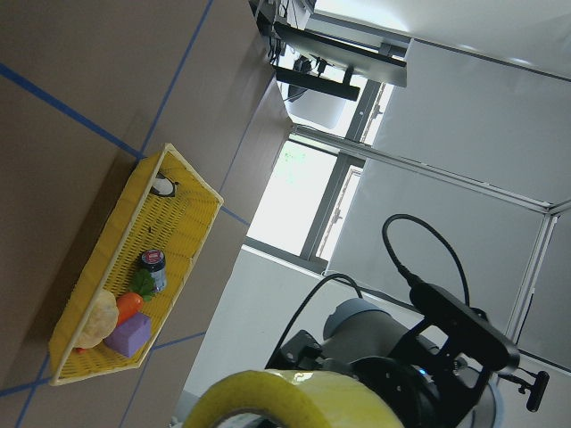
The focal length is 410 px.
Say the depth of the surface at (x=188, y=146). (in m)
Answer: 0.84 m.
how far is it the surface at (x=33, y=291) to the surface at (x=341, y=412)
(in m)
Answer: 0.55 m.
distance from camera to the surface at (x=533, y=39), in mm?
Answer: 2352 mm.
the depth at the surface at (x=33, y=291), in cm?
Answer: 57 cm.
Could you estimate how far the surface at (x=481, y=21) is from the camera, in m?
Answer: 2.37 m.
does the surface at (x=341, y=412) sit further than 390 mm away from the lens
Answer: No.
